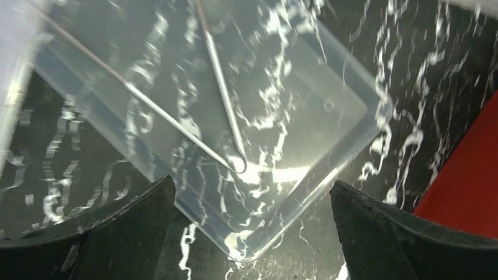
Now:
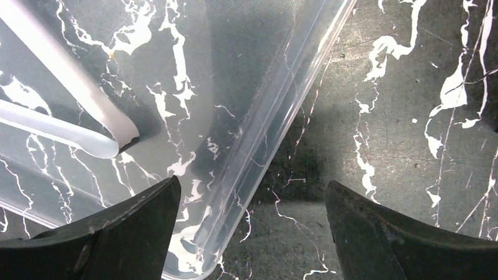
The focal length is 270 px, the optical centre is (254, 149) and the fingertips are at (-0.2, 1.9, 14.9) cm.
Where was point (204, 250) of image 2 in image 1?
[248, 249]
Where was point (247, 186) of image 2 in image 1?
[290, 215]
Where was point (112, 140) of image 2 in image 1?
[230, 167]
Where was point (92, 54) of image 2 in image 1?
[240, 122]
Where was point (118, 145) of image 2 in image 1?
[231, 171]
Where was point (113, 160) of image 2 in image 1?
[221, 177]
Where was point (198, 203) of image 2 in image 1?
[258, 217]
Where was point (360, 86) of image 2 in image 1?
[355, 182]
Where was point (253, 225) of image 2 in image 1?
[283, 240]
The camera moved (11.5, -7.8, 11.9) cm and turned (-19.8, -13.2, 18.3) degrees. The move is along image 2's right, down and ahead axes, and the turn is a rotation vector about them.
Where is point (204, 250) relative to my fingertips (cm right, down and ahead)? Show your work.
Same point in image 1: (248, 249)
Lens distortion: small
With the camera's turn undone = (248, 249) rotated by (19.8, 13.2, -18.3) degrees = (325, 141)
Shift in x = 325 - 204 = 121 px
Pixels from centre = 325 - 254 = 71 px
Depth = (focal length * move right - pixels from centre * move ahead) / shift = (270 * 11.5 - 71 * 11.9) / 121 = (3105 - 844.9) / 121 = 2260.1 / 121 = 18.7 cm
Right of the camera = (x - centre x) * depth / focal length = (204 - 254) * 18.7 / 270 = -3.5 cm
Down from the camera = (y - centre y) * depth / focal length = (250 - 149) * 18.7 / 270 = 7.0 cm
Offset = (right, down, depth) - fingertips = (-3.5, 7.0, 18.7) - (-0.2, 1.9, 14.9) = (-3.3, 5.1, 3.8) cm
Between the fingers? no
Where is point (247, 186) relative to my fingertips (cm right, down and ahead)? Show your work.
Same point in image 1: (290, 215)
Lens distortion: small
With the camera's turn undone = (290, 215) rotated by (19.8, 13.2, -18.3) degrees = (360, 97)
Shift in x = 360 - 247 = 113 px
Pixels from centre = 360 - 254 = 106 px
Depth = (focal length * move right - pixels from centre * move ahead) / shift = (270 * 11.5 - 106 * 11.9) / 113 = (3105 - 1261.4) / 113 = 1843.6 / 113 = 16.3 cm
Right of the camera = (x - centre x) * depth / focal length = (247 - 254) * 16.3 / 270 = -0.4 cm
Down from the camera = (y - centre y) * depth / focal length = (186 - 149) * 16.3 / 270 = 2.2 cm
Offset = (right, down, depth) - fingertips = (-0.4, 2.2, 16.3) - (-0.2, 1.9, 14.9) = (-0.2, 0.3, 1.4) cm
Between the fingers? maybe
